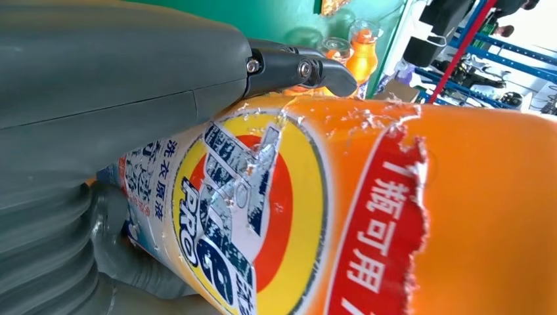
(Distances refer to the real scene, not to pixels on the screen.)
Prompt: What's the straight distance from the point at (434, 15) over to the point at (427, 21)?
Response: Around 1.2 inches, point to point.

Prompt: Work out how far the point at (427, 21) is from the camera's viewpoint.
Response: Close to 32.9 inches.

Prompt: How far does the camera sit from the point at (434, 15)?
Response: I'd estimate 33.0 inches.

